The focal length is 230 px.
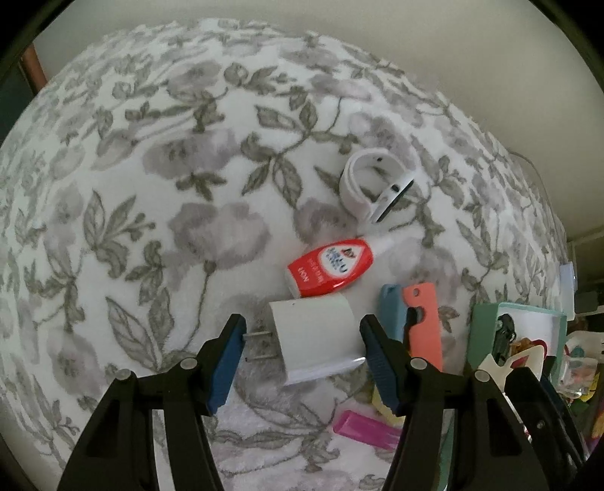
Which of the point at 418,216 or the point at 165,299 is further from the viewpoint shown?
the point at 418,216

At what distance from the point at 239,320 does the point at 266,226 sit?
0.07m

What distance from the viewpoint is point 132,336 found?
117mm

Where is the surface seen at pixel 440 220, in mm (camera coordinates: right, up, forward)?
(123, 35, 176)

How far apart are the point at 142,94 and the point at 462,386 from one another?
13.20 inches

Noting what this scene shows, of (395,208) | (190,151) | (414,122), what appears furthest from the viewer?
(414,122)

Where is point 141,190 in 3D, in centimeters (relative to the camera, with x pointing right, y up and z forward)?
(-11.8, 5.1, 13.8)

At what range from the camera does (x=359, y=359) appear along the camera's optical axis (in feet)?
0.35

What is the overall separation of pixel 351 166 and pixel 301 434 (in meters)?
0.19

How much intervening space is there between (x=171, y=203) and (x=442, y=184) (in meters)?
0.23

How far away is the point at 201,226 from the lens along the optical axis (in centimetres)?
14.1

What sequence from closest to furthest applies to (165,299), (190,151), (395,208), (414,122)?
(165,299) < (190,151) < (395,208) < (414,122)

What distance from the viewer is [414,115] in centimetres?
20.4

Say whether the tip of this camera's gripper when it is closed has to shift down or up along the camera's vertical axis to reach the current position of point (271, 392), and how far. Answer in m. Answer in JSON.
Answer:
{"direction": "down", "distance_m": 0.048}

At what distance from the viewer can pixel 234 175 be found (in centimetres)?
15.2

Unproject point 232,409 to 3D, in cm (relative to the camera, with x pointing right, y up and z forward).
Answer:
(-4.3, -9.5, 12.0)

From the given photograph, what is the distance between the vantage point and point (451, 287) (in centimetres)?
16.5

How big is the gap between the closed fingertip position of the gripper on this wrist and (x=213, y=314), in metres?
0.05

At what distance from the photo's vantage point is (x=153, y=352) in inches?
4.67

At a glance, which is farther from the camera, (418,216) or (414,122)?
(414,122)

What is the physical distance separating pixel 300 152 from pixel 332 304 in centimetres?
11.5

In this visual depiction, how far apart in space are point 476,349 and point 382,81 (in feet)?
1.01

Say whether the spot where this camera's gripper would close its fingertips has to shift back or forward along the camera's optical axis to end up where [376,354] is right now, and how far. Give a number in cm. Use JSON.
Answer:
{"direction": "back", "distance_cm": 3.7}

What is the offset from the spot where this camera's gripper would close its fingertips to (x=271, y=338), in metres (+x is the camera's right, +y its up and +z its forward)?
(-0.017, -0.013, 0.004)

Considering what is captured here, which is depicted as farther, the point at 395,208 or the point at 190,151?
the point at 395,208

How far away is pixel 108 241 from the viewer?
126 millimetres

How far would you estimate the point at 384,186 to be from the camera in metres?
0.17
